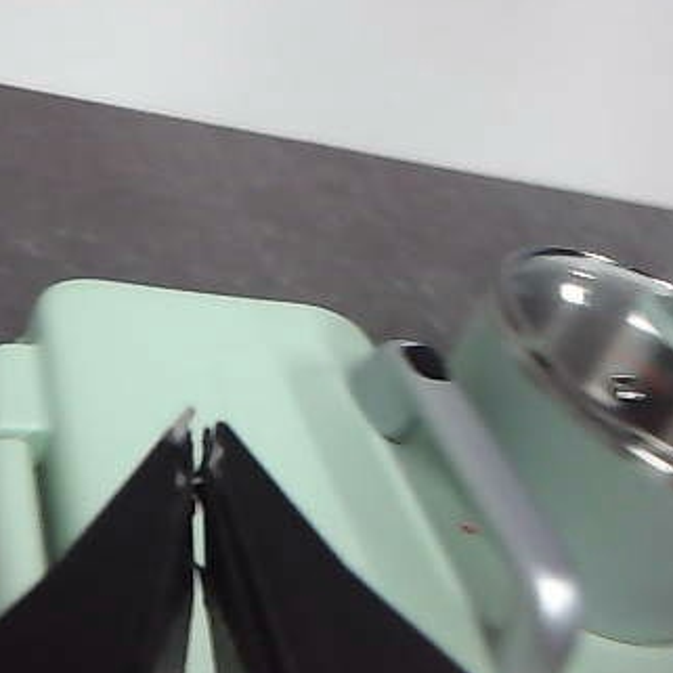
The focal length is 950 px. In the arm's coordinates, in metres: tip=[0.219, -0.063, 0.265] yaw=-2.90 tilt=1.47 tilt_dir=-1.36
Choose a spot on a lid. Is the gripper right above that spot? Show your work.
Lid: pixel (646, 353)
Going straight down, the gripper lands: below the image
Gap right in the image ≈ 0.216 m
Gap up in the image ≈ 0.234 m
Image right, in the arm's axes = (cos(yaw), sin(yaw)) = (cos(-2.90), sin(-2.90)) = (-0.971, -0.239)
Image up, in the arm's axes = (-sin(yaw), cos(yaw)) = (0.239, -0.971)
Move = gap right * image right + gap up * image up = 0.216 * (-0.971, -0.239) + 0.234 * (0.239, -0.971) = (-0.154, -0.279) m
Target = tip + move = (0.219, -0.063) + (-0.154, -0.279) = (0.065, -0.342) m
Distance to move = sqrt((-0.154)^2 + (-0.279)^2) = 0.319 m
Lined up (within 0.02 m)? 0.319 >= 0.02, so no
